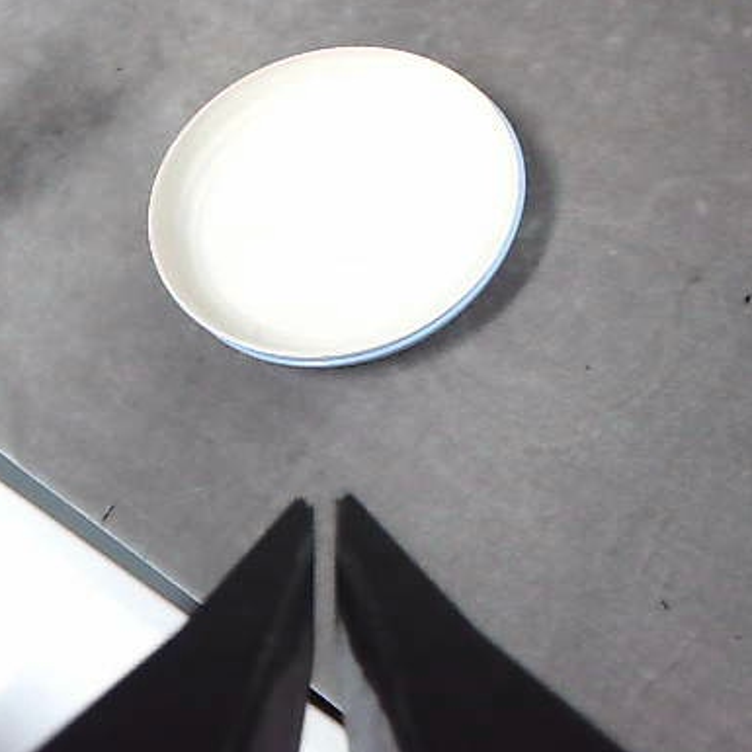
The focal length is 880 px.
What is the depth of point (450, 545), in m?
0.396
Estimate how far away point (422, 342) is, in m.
0.450
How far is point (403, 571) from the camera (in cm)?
9.9
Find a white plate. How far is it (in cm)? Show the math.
Position in the image: (334, 198)
Edges: (210, 331), (463, 78)
Apparent span = √((463 − 210)² + (331 − 78)²) = 358 px
True span ≈ 19.7 cm
Distance = focal length × true span ÷ apparent span = 880 × 19.7 ÷ 358 = 48.4 cm
